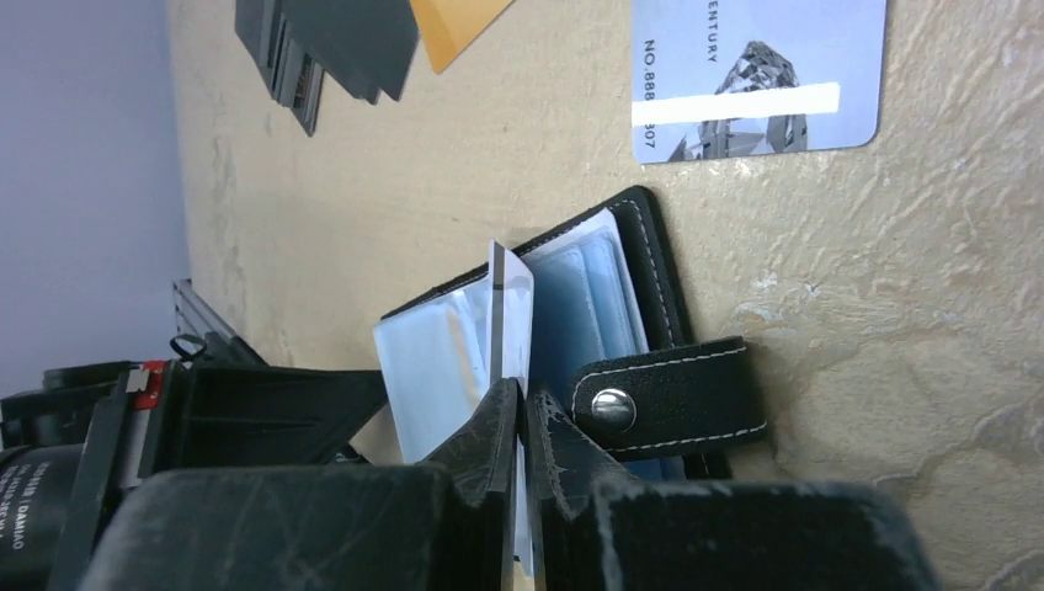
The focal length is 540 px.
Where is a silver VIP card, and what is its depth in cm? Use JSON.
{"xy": [755, 83], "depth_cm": 10.9}
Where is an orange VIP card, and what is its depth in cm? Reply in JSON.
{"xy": [458, 31], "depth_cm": 18.2}
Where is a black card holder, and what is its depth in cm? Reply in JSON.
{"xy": [686, 382], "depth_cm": 11.3}
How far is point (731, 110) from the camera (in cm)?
11.4
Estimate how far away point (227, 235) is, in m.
0.471
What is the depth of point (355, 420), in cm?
23.5
